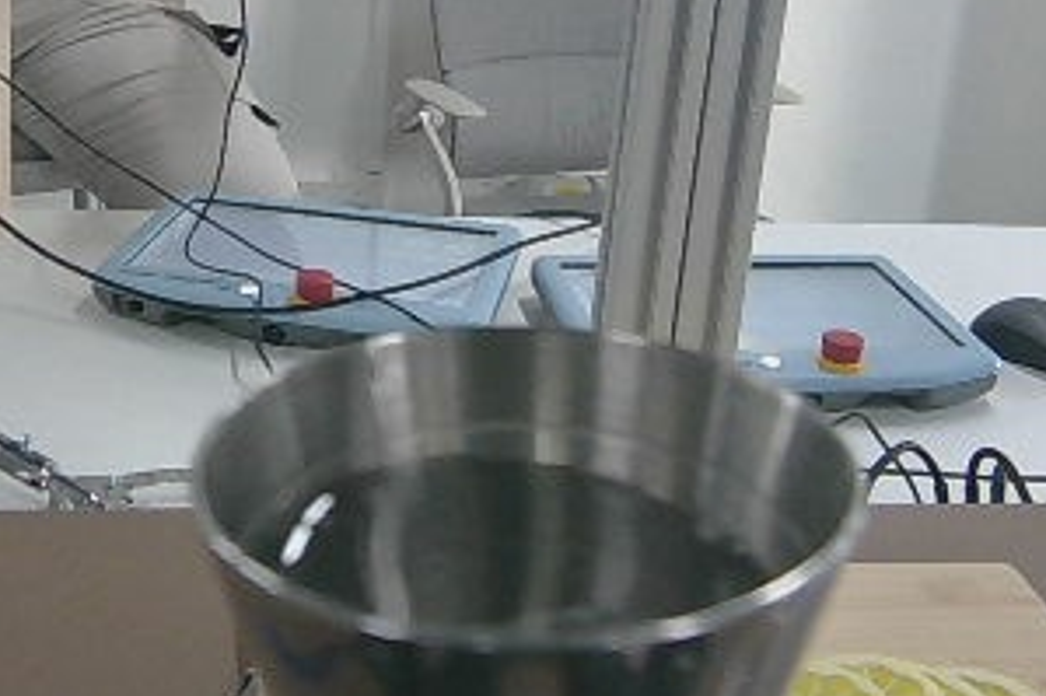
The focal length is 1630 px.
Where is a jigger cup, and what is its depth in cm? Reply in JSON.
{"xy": [516, 680], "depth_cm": 17.1}
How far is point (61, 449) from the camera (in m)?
1.004
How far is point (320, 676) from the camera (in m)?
0.181
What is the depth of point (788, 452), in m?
0.213
